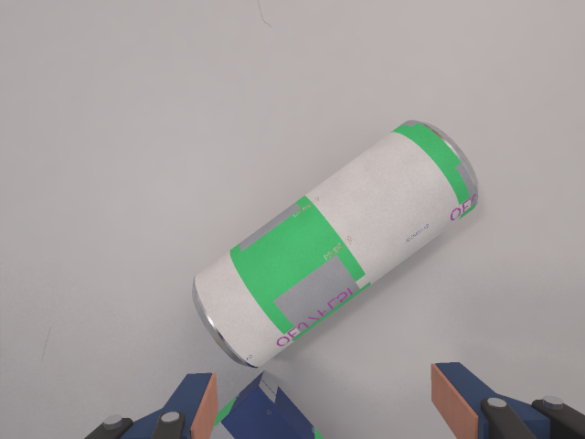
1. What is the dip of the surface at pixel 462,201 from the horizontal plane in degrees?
45
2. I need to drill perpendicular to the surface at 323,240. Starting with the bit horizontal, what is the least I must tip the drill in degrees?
82
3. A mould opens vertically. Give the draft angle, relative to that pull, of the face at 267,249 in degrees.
55
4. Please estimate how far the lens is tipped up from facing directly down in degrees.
4
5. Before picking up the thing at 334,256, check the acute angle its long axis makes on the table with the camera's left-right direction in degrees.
36
